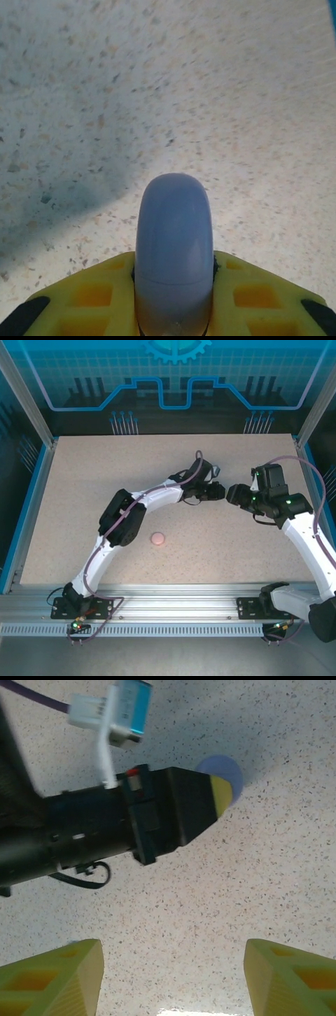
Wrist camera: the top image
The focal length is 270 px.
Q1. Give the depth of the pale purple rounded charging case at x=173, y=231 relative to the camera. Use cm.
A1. 6.4 centimeters

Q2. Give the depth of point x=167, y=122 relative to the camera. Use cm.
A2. 15.7 centimeters

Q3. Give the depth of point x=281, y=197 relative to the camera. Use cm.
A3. 23.2 centimeters

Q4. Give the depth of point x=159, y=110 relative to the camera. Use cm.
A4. 15.4 centimeters

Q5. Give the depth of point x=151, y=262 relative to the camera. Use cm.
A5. 6.3 centimeters

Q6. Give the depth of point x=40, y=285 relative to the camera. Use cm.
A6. 11.0 centimeters

